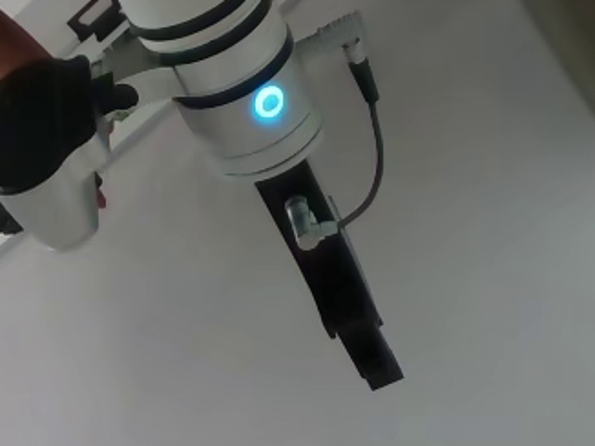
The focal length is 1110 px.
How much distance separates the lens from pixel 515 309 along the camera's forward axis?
2.488ft

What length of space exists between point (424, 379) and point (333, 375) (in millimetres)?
79

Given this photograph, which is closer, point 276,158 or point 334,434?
point 276,158

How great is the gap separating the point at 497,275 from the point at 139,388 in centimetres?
32.9

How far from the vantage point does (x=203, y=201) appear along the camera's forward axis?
41.54 inches

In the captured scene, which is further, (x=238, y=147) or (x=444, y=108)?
(x=444, y=108)

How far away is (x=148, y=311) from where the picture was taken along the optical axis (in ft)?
3.269

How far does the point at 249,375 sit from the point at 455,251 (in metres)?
0.188

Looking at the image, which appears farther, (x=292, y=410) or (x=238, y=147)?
(x=292, y=410)

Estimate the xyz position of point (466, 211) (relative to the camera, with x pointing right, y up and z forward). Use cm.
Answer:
(12.6, 0.9, 84.4)

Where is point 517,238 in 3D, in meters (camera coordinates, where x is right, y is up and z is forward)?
(0.155, -0.011, 0.798)

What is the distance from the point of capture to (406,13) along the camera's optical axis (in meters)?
1.053

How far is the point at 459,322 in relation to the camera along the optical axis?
2.554ft

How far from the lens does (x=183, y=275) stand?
1.000 m

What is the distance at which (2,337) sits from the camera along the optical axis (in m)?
1.113

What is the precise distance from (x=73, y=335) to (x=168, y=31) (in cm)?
57.1

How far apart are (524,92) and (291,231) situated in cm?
33.5

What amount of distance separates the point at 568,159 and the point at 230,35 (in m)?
0.368

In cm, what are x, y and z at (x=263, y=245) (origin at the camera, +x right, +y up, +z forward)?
(-2.9, -2.0, 95.9)

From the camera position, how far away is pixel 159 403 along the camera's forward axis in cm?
90.9

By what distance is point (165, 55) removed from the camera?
541mm
